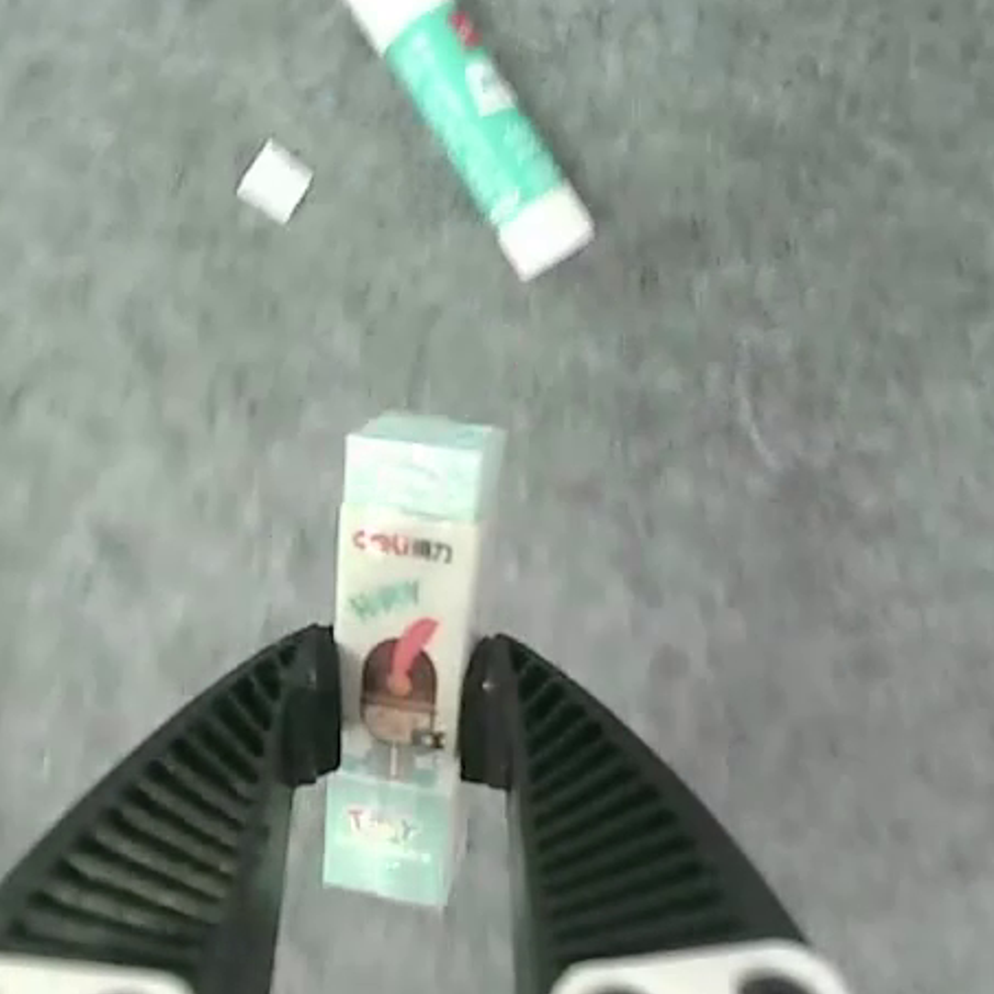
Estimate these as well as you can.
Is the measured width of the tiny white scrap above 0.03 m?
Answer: No.
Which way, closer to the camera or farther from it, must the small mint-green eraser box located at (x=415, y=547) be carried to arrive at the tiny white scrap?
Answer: Farther.
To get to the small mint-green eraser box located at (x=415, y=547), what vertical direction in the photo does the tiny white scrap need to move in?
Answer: Down.
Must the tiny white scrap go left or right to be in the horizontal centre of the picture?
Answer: Right.
